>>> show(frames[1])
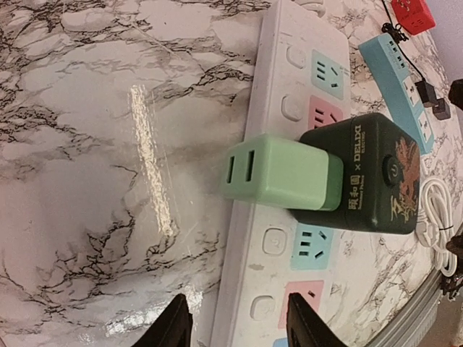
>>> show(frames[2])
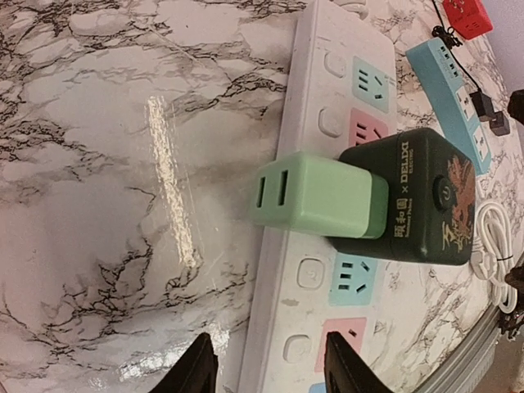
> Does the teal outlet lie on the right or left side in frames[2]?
right
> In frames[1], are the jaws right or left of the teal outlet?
left
